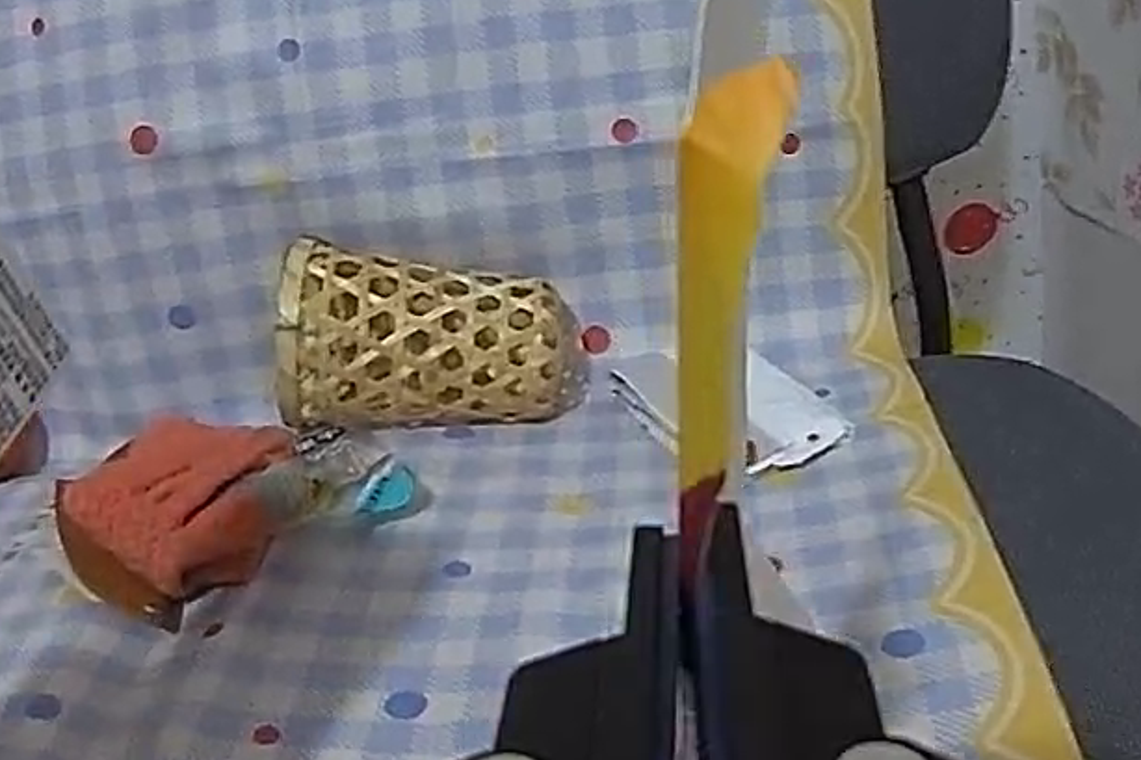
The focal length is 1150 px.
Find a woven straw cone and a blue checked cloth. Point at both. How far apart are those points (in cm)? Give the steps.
Woven straw cone: at (383, 340), depth ≈ 51.8 cm
Blue checked cloth: at (383, 4), depth ≈ 54.9 cm
Difference across the image ≈ 16.6 cm
Depth difference = 54.9 − 51.8 = 3.1 cm
Straight-line distance = √(difference across the image² + depth difference²) = √(16.6² + 3.1²) = 16.9 cm
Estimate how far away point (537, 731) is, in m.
0.09
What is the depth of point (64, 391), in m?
0.58
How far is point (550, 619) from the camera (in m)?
0.41
